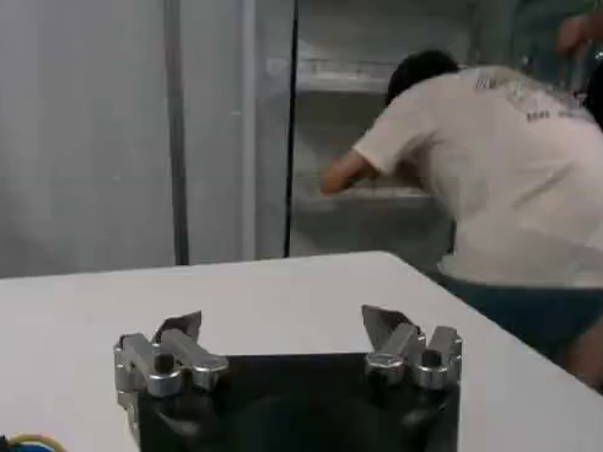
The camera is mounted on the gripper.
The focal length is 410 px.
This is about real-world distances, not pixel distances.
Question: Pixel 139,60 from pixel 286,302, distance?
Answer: approx 1.5 meters

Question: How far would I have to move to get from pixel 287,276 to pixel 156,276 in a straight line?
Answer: It comes to 0.2 meters.

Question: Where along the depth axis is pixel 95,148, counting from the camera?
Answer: Around 1.6 meters.

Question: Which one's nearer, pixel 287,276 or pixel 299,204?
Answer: Going with pixel 287,276.

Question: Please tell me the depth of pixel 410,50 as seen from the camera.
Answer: Maybe 1.7 meters.

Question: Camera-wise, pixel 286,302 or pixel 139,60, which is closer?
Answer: Pixel 286,302, by the look of it.

